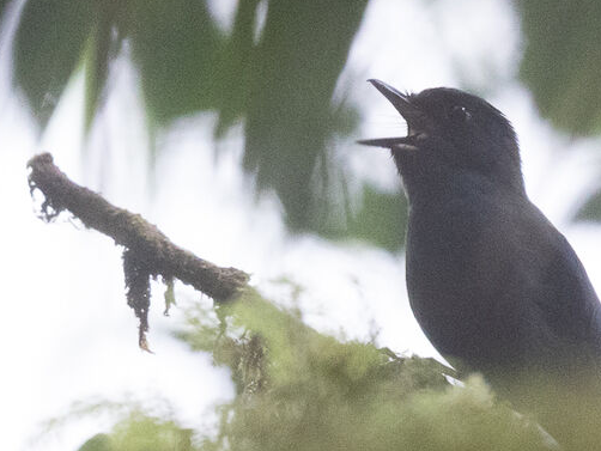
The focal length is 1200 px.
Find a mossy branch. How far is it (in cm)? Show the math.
Pixel: (133, 241)
Edge pixels: (28, 166), (224, 303)
Size in pixels = √((224 - 28)² + (303 - 166)²) = 239 px
Physical size ≈ 5.7 cm
Distance from the camera = focal length · physical size / size in pixels = 1200 · 5.7 / 239 = 28.6 cm
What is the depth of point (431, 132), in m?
0.42
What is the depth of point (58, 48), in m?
0.20
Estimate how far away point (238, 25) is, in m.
0.20
